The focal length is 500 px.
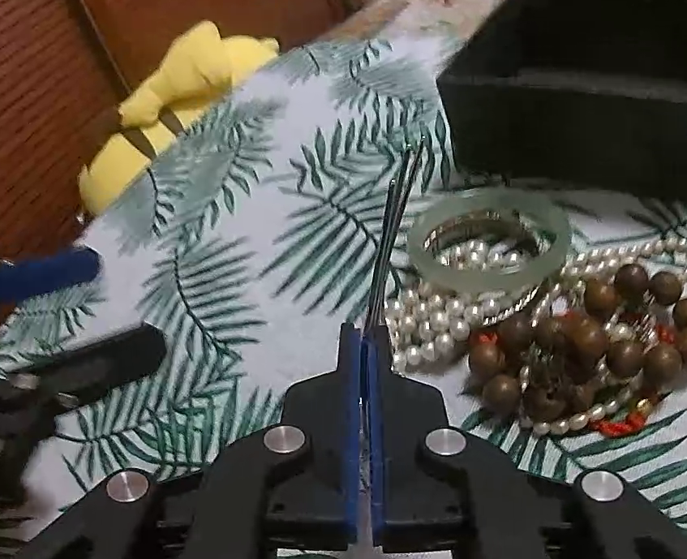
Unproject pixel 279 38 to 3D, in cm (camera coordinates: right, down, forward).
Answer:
(-17.0, -61.0, 116.7)

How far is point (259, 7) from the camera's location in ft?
3.569

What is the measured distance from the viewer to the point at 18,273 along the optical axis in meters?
0.204

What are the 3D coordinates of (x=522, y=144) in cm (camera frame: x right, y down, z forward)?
(8.6, -6.3, 22.2)

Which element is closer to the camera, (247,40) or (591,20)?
(591,20)

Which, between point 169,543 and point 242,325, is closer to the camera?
point 169,543

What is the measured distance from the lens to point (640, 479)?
0.134 metres

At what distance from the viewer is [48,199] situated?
2.780 feet

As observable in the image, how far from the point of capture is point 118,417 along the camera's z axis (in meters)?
0.230

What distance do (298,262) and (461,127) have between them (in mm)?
107

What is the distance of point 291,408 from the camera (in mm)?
98

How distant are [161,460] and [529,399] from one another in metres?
0.156

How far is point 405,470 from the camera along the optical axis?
8.2cm

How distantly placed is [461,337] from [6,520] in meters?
0.255

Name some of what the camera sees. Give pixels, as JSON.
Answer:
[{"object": "pearl strand", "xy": [431, 311]}, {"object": "silver hair comb", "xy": [388, 237]}]

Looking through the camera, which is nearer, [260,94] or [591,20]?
[591,20]

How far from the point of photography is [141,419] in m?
0.223

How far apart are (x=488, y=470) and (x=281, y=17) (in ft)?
4.258
